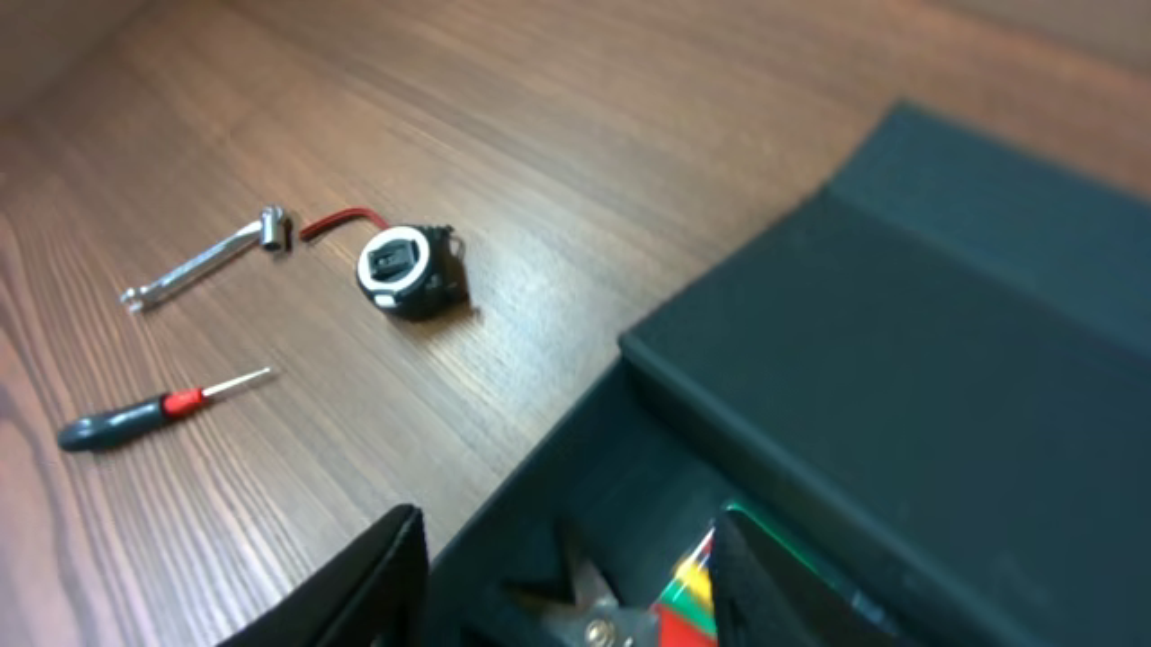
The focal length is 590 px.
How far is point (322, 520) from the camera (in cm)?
32.2
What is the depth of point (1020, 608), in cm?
17.2
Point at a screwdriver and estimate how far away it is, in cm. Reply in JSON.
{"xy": [105, 430], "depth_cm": 36.1}
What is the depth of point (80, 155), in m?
0.520
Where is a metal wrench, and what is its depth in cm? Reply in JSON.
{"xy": [265, 230], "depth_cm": 40.4}
